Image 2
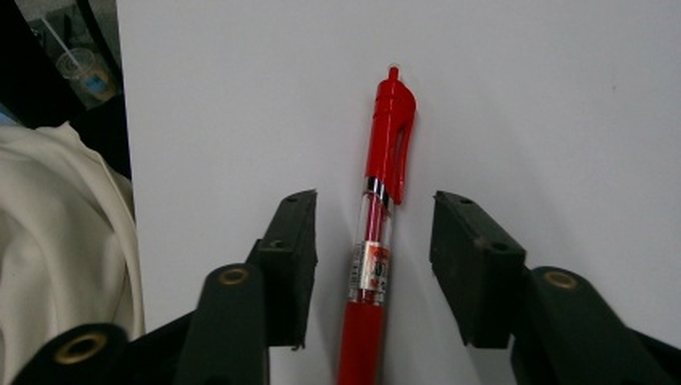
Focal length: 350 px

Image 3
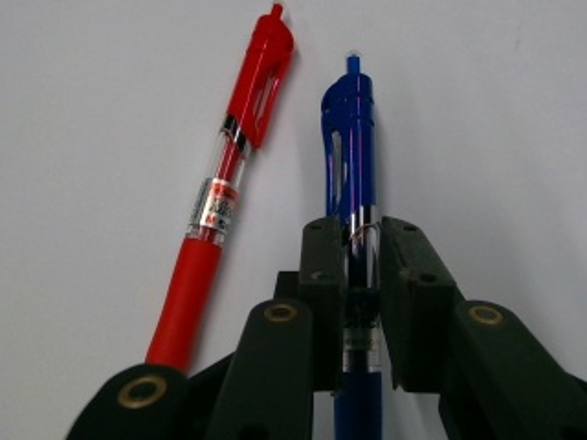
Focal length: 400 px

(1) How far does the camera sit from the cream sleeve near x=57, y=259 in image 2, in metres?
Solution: 0.169
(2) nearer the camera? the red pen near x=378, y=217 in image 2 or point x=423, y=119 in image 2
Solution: red pen near x=378, y=217 in image 2
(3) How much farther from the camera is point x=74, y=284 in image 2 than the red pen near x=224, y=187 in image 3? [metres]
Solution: 0.043
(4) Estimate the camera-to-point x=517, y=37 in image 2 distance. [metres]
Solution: 0.155
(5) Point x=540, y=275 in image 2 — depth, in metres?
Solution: 0.066
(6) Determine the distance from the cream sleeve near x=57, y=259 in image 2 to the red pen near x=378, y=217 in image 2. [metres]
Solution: 0.162
